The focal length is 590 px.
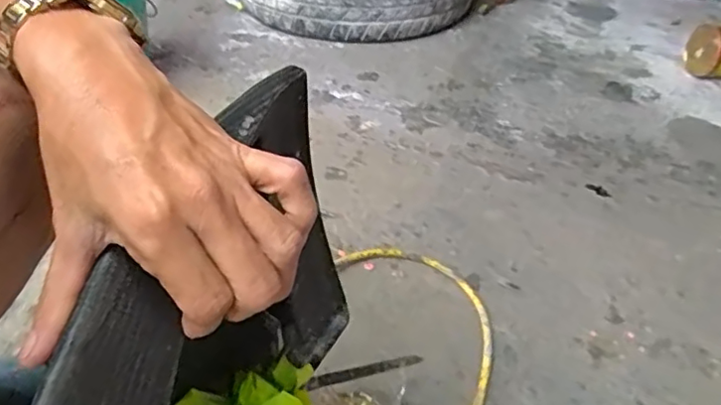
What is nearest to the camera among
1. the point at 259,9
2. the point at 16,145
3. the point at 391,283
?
the point at 16,145

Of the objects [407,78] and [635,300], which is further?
[407,78]

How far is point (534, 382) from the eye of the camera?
691mm

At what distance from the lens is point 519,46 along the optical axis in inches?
57.02

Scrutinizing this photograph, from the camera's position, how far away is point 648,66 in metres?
1.399

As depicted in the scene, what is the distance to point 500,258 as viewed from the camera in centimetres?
84.5

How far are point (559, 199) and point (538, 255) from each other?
0.164 m

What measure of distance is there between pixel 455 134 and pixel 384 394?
0.571m

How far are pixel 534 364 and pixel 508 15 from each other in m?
1.150

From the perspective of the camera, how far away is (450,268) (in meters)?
0.815

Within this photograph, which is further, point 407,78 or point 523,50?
point 523,50

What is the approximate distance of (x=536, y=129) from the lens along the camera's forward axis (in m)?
1.133

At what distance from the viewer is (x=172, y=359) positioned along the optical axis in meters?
0.251

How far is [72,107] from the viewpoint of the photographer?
0.724 ft

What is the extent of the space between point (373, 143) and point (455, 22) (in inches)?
22.63

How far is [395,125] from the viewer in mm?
1105

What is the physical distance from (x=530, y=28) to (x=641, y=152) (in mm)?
545

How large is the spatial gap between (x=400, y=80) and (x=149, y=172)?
3.483ft

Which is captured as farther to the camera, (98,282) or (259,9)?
(259,9)

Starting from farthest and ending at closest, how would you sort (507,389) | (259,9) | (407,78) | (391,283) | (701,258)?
(259,9), (407,78), (701,258), (391,283), (507,389)

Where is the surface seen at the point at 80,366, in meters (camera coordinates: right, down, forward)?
(-0.113, 0.066, 0.227)

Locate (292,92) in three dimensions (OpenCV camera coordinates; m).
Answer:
(-0.037, -0.060, 0.316)

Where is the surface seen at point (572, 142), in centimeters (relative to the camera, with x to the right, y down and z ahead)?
(37.5, -11.0, 111.7)
